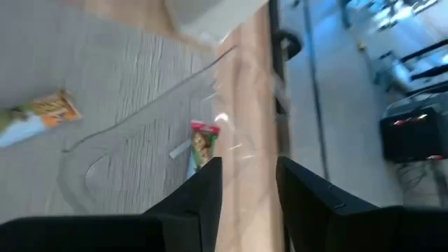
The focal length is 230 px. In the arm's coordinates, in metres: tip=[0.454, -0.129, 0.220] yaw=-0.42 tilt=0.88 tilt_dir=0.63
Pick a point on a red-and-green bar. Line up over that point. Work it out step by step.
Red-and-green bar: pixel (203, 143)
Where the gripper would land: (146, 196)
Error right in the picture: about 0.064 m
Error up in the picture: about 0.073 m
Picture right, in the arm's axes = (cos(yaw), sin(yaw)) = (cos(-0.42), sin(-0.42)) = (0.913, -0.408)
Picture up, in the arm's axes = (-sin(yaw), cos(yaw)) = (0.408, 0.913)
Move = error right * picture right + error up * picture up = 0.064 * (0.913, -0.408) + 0.073 * (0.408, 0.913) = (0.088, 0.041) m
New position = tip + move = (0.454, -0.129) + (0.088, 0.041) = (0.542, -0.088) m
Distance to move = sqrt(0.088^2 + 0.041^2) = 0.097 m
Lined up to begin with (within 0.02 m)? 0.097 >= 0.02, so no
